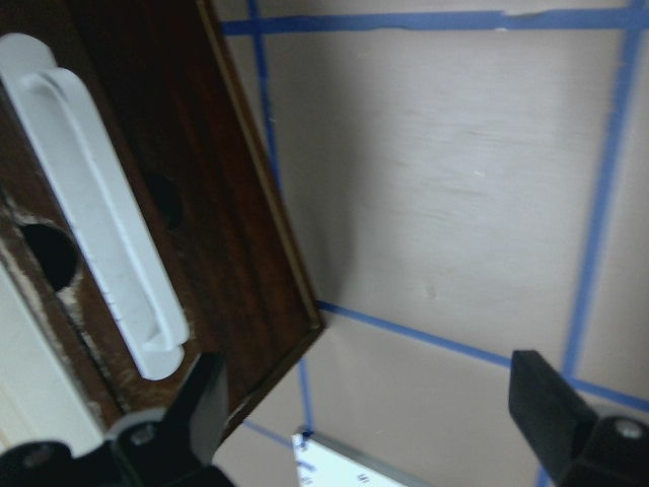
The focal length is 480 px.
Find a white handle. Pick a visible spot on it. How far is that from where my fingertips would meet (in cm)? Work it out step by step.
Where the fingertips would meet: at (366, 357), depth ≈ 15.9 cm
White handle: at (59, 117), depth ≈ 23.7 cm
Ahead = object depth - fingertip depth = 23.7 - 15.9 = 7.8 cm
Right of the fingertips ≈ -14.8 cm
Down from the fingertips ≈ -10.1 cm
Distance = sqrt(ahead^2 + right^2 + down^2) = sqrt(7.8^2 + (-14.8)^2 + (-10.1)^2) = 19.5 cm
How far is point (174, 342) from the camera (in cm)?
27.1
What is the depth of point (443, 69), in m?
0.285
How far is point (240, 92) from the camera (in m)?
0.360
